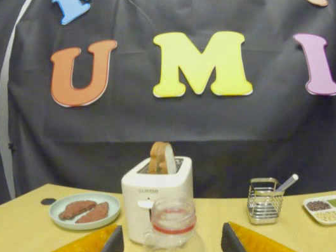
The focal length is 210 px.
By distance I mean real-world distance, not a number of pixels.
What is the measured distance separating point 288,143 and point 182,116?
1.234 ft

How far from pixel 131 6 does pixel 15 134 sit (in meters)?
0.90

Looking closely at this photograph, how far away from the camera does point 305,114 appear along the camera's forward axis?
0.61 meters

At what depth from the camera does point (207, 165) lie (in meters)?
0.66

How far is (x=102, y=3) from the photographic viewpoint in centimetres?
83.8

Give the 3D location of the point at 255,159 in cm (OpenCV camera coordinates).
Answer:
(28.7, 12.2, 63.5)

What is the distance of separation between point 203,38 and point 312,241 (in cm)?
78.5

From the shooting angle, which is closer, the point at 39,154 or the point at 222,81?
the point at 222,81

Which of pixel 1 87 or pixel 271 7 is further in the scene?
pixel 1 87

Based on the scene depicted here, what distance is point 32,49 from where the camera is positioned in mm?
877

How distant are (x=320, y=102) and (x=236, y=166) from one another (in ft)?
1.36

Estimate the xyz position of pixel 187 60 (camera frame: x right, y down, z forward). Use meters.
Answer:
(0.066, -0.273, 0.711)

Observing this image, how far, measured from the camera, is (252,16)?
679 millimetres

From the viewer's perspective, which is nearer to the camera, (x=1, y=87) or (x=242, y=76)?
(x=242, y=76)

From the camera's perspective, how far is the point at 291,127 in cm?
61.5

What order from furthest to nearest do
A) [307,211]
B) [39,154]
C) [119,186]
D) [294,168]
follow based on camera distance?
1. [39,154]
2. [119,186]
3. [294,168]
4. [307,211]

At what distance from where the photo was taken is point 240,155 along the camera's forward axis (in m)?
0.64

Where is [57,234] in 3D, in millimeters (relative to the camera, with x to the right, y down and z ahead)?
(-262, 281, 370)

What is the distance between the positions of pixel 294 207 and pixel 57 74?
1061 millimetres

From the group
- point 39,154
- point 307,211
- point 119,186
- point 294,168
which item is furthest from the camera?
point 39,154

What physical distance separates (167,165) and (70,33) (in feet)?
2.98

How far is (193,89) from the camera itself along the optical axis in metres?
0.69

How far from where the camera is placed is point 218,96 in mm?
673
